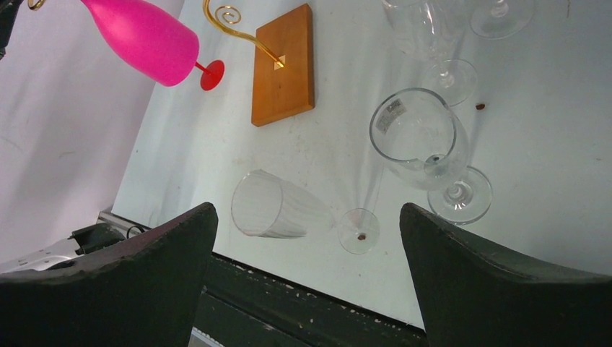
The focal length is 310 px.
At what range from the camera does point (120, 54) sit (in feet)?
1.145

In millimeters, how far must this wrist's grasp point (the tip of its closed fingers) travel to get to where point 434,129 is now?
96

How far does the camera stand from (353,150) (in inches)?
17.66

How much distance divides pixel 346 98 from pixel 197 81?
408mm

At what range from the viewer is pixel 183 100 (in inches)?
28.63

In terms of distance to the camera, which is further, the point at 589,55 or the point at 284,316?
the point at 284,316

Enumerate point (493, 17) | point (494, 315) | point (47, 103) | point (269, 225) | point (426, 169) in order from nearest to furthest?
point (494, 315)
point (426, 169)
point (269, 225)
point (493, 17)
point (47, 103)

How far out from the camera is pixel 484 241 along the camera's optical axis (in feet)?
0.312

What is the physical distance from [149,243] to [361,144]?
37.7 centimetres

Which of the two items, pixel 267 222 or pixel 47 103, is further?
pixel 47 103

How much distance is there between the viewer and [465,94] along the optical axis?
385 mm

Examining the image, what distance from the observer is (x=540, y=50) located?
1.162 feet

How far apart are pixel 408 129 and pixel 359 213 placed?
0.793 feet

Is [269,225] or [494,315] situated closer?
[494,315]

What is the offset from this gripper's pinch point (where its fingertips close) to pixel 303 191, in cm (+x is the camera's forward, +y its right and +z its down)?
(32.6, -0.7, 0.8)

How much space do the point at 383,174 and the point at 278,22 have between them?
0.371 m

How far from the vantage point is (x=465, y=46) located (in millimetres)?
402

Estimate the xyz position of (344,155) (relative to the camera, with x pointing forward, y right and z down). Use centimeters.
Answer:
(45.4, 5.2, -2.6)

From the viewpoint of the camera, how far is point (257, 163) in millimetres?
544

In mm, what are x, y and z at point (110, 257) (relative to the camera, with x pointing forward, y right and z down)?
(85, -55, 23)

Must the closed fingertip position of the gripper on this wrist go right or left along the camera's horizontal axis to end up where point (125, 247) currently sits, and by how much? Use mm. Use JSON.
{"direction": "left", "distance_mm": 55}

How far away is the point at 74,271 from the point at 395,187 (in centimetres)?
36.9

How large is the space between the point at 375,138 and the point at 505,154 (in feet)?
0.757

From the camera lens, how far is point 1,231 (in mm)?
645

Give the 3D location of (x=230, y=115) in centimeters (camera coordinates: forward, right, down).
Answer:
(62.0, -15.6, -11.7)

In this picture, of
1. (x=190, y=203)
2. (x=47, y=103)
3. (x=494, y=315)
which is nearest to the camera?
(x=494, y=315)

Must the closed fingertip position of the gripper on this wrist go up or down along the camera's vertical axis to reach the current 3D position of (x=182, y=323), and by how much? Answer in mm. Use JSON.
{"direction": "down", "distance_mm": 36}
